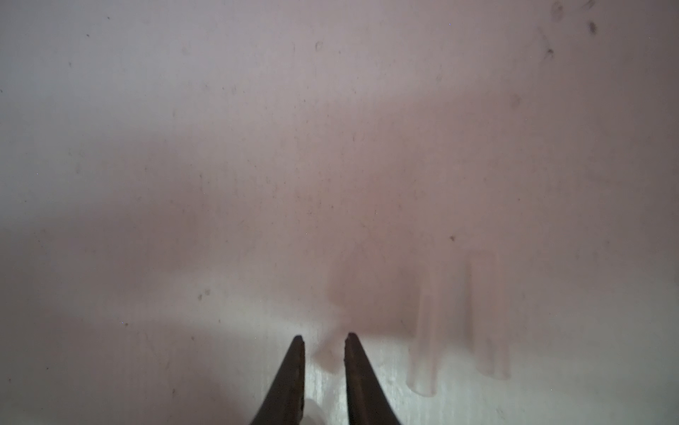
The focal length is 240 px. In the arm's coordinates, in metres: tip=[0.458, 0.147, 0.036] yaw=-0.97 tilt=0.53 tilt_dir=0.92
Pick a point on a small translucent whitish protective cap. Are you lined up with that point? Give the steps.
Small translucent whitish protective cap: at (486, 282)
Spot straight below the gripper: (338, 323)
Error right in the image: about 0.066 m
Error up in the image: about 0.022 m
Image right, in the arm's axes = (cos(yaw), sin(yaw)) = (cos(-0.97), sin(-0.97)) = (0.565, -0.825)
Image up, in the arm's axes = (-sin(yaw), cos(yaw)) = (0.825, 0.565)
Move = error right * image right + error up * image up = 0.066 * (0.565, -0.825) + 0.022 * (0.825, 0.565) = (0.055, -0.042) m
New position = tip + move = (0.458, 0.147) + (0.055, -0.042) = (0.513, 0.105) m
Distance to move = sqrt(0.055^2 + (-0.042)^2) = 0.069 m
Lined up (within 0.02 m)? 0.069 >= 0.02, so no
